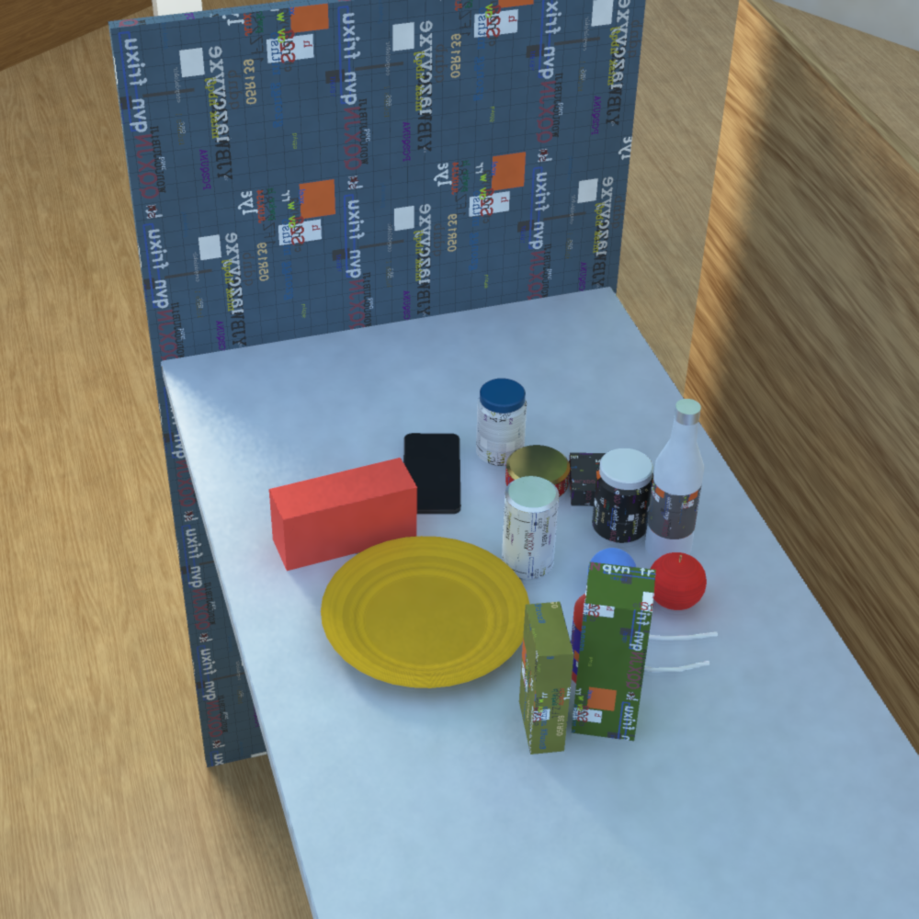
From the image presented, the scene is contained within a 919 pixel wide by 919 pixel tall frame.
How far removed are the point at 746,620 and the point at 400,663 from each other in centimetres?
43.1

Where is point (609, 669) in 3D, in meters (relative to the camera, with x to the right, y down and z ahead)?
(0.164, 0.230, 1.770)

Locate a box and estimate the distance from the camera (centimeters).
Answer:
(613, 650), 174.9 centimeters

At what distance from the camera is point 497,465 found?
2.19 m

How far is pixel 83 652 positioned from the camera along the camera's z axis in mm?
3175

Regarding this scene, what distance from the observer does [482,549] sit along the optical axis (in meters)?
2.04

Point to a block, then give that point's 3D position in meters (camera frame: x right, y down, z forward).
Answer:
[343, 513], at (-0.144, 0.067, 2.010)

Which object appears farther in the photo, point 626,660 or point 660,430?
point 660,430

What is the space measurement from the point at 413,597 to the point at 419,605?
0.049 ft

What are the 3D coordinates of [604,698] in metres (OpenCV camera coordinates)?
(0.161, 0.267, 1.802)

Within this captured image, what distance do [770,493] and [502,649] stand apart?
730 mm

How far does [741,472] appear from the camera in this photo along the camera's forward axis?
2580 mm

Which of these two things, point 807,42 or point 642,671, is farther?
point 807,42

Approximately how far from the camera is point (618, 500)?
2.03 metres

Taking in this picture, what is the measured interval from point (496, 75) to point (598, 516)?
2.072ft

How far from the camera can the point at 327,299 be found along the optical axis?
237.8cm

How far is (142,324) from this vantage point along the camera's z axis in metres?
4.00

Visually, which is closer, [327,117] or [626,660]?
[626,660]

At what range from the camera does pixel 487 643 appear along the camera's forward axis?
194.0cm
